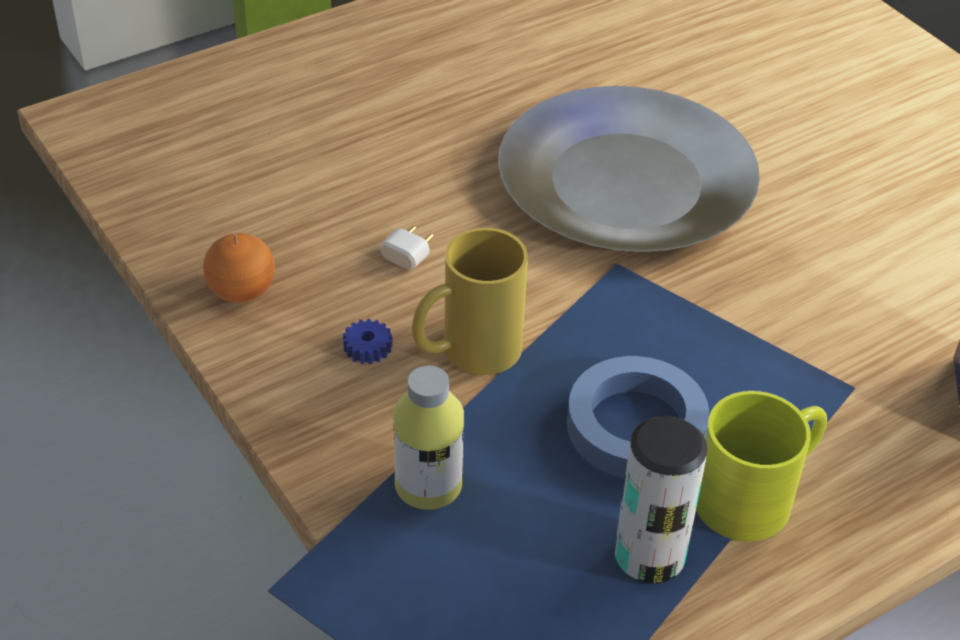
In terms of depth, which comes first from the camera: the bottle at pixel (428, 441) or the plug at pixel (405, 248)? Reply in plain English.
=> The closer one is the bottle.
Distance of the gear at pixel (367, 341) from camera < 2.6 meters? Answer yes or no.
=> Yes
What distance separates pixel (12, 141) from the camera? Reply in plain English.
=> Roughly 2.61 meters from the viewpoint.
